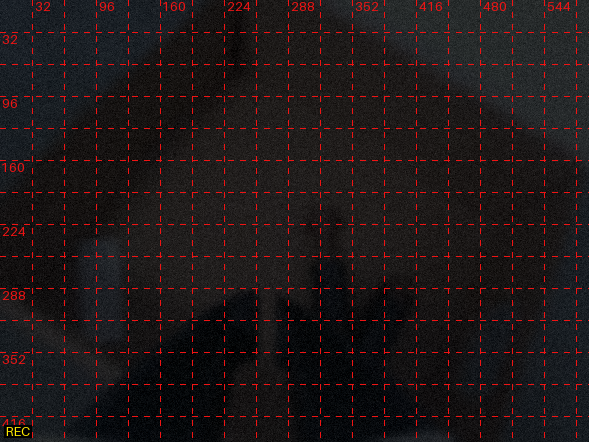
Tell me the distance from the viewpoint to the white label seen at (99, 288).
213 mm
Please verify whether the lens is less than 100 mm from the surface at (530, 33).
no
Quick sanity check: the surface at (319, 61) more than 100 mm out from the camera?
yes
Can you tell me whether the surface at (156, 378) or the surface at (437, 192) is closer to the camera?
the surface at (156, 378)
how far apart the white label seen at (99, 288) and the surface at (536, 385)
228 mm
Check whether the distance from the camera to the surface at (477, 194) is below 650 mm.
yes
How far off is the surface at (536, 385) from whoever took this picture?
241 mm
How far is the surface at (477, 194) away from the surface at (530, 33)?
90 mm
